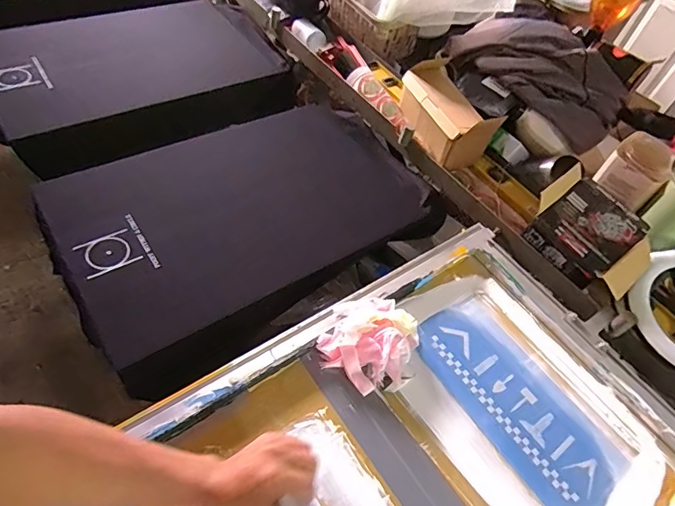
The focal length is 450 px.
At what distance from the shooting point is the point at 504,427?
67.1 cm

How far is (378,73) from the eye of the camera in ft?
4.00

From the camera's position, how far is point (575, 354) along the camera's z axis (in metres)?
0.76

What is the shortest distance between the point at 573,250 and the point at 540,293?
94mm

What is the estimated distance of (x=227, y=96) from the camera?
1.21 metres

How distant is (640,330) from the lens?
2.546ft

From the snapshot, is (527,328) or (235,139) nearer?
(527,328)

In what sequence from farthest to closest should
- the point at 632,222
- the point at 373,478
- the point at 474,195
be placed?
the point at 474,195, the point at 632,222, the point at 373,478

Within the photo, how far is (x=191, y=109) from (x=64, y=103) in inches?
12.80

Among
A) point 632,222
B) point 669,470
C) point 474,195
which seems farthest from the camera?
point 474,195

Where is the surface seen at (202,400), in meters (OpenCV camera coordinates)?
(-0.183, 0.199, 0.613)

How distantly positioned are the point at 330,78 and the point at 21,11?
95.2 centimetres

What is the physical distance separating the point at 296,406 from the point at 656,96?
240.0cm

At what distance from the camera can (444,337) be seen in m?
0.75

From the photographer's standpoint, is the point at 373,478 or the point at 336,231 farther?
the point at 336,231

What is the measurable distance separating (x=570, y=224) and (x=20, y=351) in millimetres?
1973

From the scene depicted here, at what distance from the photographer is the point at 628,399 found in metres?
0.72

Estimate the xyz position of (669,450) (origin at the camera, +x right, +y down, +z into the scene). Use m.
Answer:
(0.499, 0.297, 0.681)

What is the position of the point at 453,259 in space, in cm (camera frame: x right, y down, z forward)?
(21.2, 1.3, 82.7)

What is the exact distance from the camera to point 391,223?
3.068ft

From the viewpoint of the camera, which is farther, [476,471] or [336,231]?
[336,231]

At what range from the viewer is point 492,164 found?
1.01 metres

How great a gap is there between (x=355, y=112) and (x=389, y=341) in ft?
2.17
